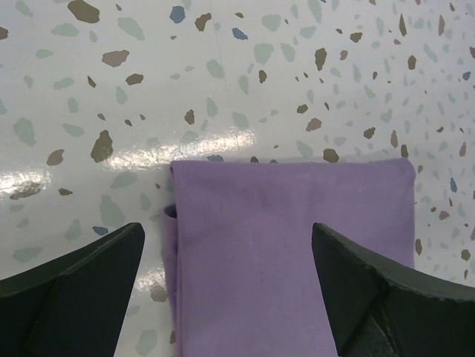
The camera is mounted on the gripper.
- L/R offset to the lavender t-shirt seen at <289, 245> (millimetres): right 53
